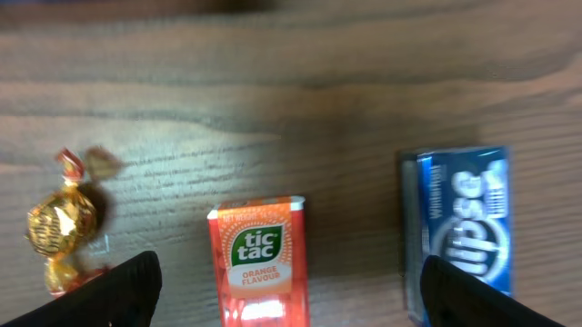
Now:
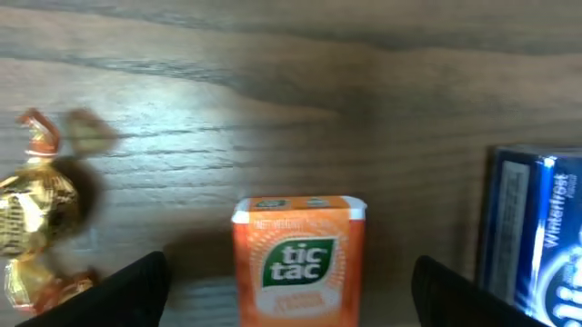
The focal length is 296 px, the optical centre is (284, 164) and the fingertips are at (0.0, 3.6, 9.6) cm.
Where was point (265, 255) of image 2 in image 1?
[232, 241]
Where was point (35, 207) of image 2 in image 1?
[67, 218]
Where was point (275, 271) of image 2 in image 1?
[240, 253]
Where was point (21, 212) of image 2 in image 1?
[58, 221]
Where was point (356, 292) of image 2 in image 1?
[303, 266]
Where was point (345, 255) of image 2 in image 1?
[290, 237]
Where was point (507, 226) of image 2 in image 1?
[411, 208]
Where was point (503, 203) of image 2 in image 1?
[406, 192]
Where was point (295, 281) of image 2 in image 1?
[256, 259]
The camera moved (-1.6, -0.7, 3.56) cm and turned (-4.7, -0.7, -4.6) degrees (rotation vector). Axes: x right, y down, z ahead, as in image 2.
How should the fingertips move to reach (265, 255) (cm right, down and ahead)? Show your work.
Same point in image 1: (232, 241)
Lens distortion: small
Without the rotation = (232, 241) rotated by (4.7, 0.7, 4.6) degrees = (232, 211)
Shift in y = 211 - 255 = -44 px
Pixels from centre = 211 - 164 = 47 px
Depth = (focal length * move down - pixels from centre * move ahead) / shift = (296 * (-0.7) - 47 * 3.56) / (-44) = (-207.2 - 167.32) / (-44) = -374.52 / (-44) = 8.5 cm
Right of the camera = (x - centre x) * depth / focal length = (265 - 284) * 8.5 / 296 = -0.5 cm
Down from the camera = (y - centre y) * depth / focal length = (255 - 164) * 8.5 / 296 = 2.6 cm
From the fingertips = (right, down, depth) - fingertips = (-0.5, 2.6, 8.5) - (0.0, 3.6, 9.6) = (-0.5, -1.0, -1.1) cm
Between the fingers? maybe
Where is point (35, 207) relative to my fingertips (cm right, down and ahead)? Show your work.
Same point in image 1: (67, 218)
Lens distortion: small
Without the rotation = (67, 218) rotated by (4.7, 0.7, 4.6) degrees = (72, 176)
Shift in x = 72 - 35 = 37 px
Pixels from centre = 72 - 284 = -212 px
Depth = (focal length * move right - pixels from centre * move ahead) / shift = (296 * (-1.6) - (-212) * 3.56) / 37 = (-473.6 - (-754.72)) / 37 = 281.12 / 37 = 7.6 cm
Right of the camera = (x - centre x) * depth / focal length = (35 - 284) * 7.6 / 296 = -6.4 cm
Down from the camera = (y - centre y) * depth / focal length = (207 - 164) * 7.6 / 296 = 1.1 cm
From the fingertips = (right, down, depth) - fingertips = (-6.4, 1.1, 7.6) - (0.0, 3.6, 9.6) = (-6.4, -2.5, -2.0) cm
Between the fingers? no
